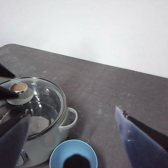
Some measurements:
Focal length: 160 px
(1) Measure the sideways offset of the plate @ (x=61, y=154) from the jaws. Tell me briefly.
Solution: Roughly 0.034 metres left for the plate @ (x=61, y=154).
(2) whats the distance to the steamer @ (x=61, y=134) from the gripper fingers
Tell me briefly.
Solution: Estimated at 0.307 metres.
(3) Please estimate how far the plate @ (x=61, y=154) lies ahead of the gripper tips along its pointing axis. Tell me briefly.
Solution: 0.216 metres forward.
